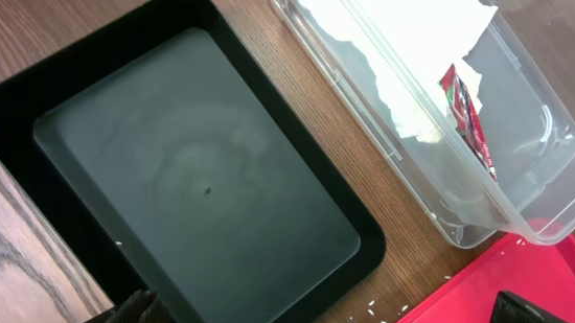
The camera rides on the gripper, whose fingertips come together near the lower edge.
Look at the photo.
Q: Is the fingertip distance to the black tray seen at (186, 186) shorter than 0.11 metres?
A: no
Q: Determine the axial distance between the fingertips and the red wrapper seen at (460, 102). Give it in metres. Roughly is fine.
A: 0.21
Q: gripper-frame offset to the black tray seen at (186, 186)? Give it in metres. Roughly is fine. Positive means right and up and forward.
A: [-0.12, -0.05, 0.19]
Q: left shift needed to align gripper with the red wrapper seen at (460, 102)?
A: no
